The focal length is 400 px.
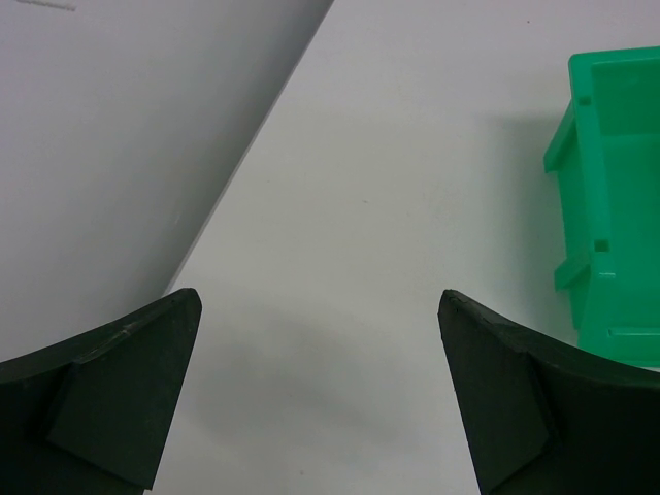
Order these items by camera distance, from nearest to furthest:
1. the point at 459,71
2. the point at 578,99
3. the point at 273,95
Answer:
the point at 578,99
the point at 459,71
the point at 273,95

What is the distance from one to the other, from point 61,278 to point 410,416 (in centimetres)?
32.4

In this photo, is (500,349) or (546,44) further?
(546,44)

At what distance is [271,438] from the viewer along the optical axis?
11.15 inches

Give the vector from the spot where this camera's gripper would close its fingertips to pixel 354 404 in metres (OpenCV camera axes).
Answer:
(0.021, 0.088, 0.128)

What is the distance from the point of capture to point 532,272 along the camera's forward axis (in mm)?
278

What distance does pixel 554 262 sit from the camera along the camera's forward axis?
27.7cm

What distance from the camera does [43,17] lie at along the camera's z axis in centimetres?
28.1

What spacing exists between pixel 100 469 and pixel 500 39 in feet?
1.34

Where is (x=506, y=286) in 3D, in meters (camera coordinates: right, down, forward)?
(0.121, 0.023, 0.279)

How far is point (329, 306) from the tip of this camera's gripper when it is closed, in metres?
0.16

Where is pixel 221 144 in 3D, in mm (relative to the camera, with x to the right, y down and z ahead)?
(-131, -127, 472)

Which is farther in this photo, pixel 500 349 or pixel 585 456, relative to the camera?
pixel 500 349

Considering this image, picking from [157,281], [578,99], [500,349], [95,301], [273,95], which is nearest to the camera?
[500,349]

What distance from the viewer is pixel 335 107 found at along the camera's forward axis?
37.4 cm

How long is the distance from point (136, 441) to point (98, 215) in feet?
1.07

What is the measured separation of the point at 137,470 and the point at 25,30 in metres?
0.32

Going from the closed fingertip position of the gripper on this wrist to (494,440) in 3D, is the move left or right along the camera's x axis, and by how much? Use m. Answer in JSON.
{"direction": "right", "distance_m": 0.046}

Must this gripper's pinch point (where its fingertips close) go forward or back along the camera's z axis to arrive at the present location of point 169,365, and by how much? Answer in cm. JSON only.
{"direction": "back", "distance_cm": 2.6}

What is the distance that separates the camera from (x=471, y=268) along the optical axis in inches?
11.40

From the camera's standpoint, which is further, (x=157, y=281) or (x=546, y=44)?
(x=157, y=281)

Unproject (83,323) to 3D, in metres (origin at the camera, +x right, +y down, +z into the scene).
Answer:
(-0.250, 0.070, 0.399)

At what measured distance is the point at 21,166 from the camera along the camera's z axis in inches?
11.89

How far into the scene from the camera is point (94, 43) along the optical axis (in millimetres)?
315

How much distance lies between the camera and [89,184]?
1.159 feet

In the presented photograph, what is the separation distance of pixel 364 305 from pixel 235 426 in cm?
12.9

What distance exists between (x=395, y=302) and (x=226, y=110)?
31.0 centimetres
